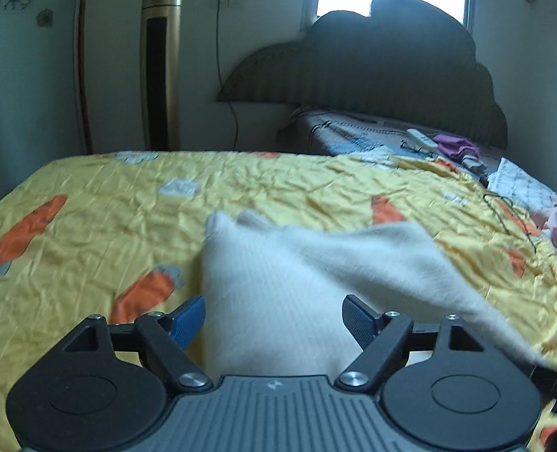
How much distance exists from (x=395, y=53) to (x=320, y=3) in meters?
0.484

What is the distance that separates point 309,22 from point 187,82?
0.683 metres

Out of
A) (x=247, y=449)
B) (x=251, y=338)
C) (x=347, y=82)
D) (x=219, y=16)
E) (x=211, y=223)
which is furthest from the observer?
(x=347, y=82)

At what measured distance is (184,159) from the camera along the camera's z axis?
0.569m

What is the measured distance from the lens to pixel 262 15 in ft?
3.375

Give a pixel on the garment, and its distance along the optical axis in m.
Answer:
(277,283), 0.211 m

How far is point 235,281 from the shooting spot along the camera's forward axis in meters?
0.208

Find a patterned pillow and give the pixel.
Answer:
[354, 137]

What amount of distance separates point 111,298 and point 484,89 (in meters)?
2.232

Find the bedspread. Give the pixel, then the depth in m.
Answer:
[94,217], 0.353 m

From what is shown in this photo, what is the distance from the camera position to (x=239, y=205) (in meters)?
0.420

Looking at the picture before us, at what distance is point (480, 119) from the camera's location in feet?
4.840

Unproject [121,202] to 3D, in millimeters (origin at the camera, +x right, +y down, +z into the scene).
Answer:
(-255, -39, 394)

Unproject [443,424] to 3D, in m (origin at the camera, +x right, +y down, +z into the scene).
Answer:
(0.034, 0.040, 0.038)

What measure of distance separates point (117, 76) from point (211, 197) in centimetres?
118.5

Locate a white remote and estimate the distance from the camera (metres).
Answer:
(420, 138), 1.024 metres

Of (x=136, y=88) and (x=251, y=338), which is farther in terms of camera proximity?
(x=136, y=88)

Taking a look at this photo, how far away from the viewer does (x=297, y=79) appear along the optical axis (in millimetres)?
1228

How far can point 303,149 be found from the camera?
3.652 ft

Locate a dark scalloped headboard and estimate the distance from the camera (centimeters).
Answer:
(369, 71), 124.1 centimeters

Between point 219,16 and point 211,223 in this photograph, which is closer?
point 211,223

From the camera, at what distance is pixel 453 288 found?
0.199m
